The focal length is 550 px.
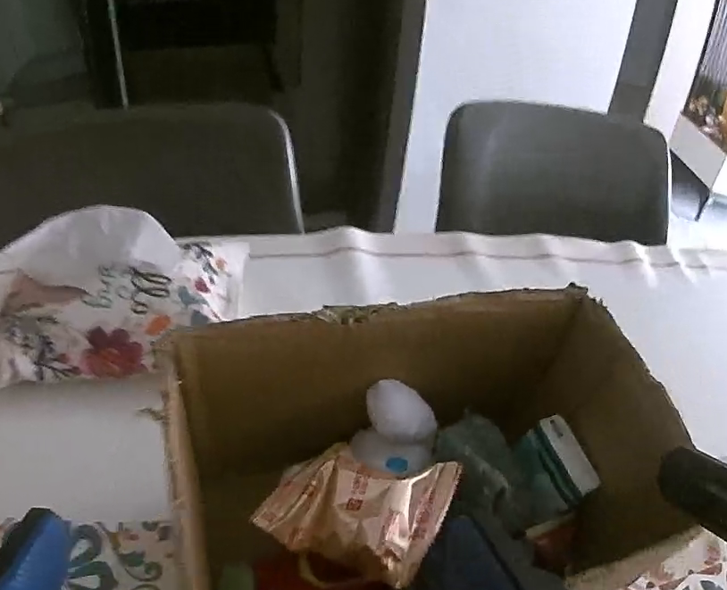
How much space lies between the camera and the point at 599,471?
29.2 cm

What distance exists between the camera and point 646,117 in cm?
266.0

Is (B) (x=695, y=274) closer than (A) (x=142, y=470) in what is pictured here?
No

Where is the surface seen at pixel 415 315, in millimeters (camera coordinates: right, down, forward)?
(26, 10, 273)

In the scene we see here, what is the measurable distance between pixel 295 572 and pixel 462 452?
0.328ft

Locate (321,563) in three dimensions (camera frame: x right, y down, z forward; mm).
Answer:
(-17, 128, 240)

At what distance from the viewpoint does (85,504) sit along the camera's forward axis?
31.1 cm

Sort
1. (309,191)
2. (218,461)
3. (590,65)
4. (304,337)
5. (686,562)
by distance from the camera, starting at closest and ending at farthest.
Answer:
1. (304,337)
2. (218,461)
3. (686,562)
4. (590,65)
5. (309,191)

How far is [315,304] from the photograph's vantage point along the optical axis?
1.569 feet

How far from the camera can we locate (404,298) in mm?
499

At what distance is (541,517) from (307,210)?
1555mm

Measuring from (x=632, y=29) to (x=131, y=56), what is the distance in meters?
2.675

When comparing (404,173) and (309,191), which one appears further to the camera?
(309,191)

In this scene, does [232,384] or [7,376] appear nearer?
[232,384]

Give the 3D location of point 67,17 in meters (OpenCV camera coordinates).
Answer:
(-0.685, -0.724, 1.097)

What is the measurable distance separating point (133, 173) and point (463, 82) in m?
1.059

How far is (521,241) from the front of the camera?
0.591 meters

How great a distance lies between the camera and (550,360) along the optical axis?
332mm

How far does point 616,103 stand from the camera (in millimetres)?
2944

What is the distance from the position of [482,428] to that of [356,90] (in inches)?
55.29

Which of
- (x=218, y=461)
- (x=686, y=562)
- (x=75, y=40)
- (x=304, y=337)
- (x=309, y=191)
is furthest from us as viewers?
(x=309, y=191)

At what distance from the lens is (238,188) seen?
52.4 centimetres

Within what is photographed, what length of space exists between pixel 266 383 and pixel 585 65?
1444mm
